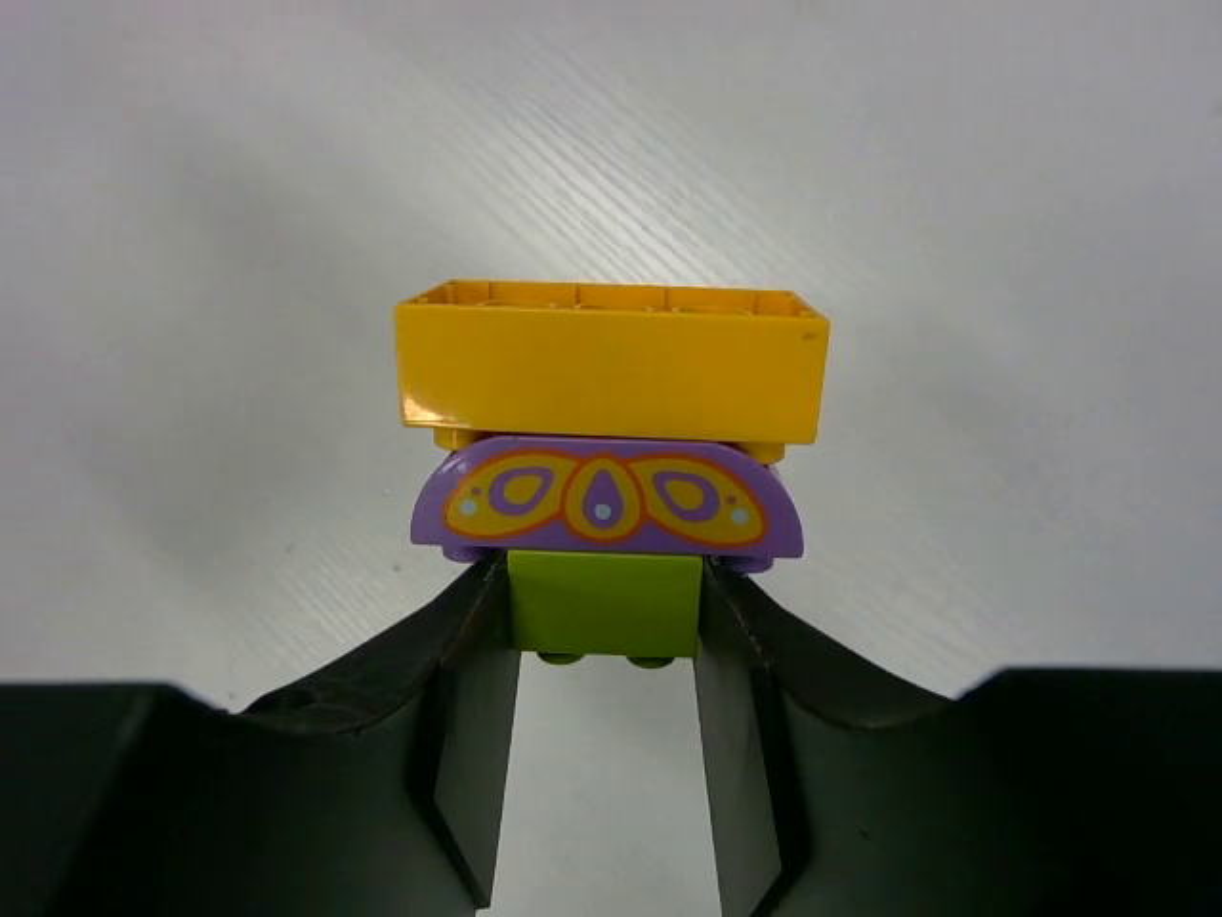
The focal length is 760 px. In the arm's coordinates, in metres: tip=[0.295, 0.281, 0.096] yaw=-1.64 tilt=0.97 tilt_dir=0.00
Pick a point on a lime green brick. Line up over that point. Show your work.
Lime green brick: at (579, 602)
Where the gripper would land: (604, 560)
Gap right in the image ≈ -0.002 m
Gap up in the image ≈ -0.006 m
Image right, in the arm's axes = (cos(yaw), sin(yaw)) = (cos(-1.64), sin(-1.64)) = (-0.069, -0.998)
Image up, in the arm's axes = (-sin(yaw), cos(yaw)) = (0.998, -0.069)
Move = gap right · image right + gap up · image up = -0.002 · (-0.069, -0.998) + (-0.006) · (0.998, -0.069) = (-0.006, 0.002) m
Goal = tip + move = (0.295, 0.281) + (-0.006, 0.002) = (0.289, 0.283) m
Distance to move = √((-0.006)² + 0.002²) = 0.006 m
Lined up before moving (within 0.02 m)? 0.006 < 0.02, so yes
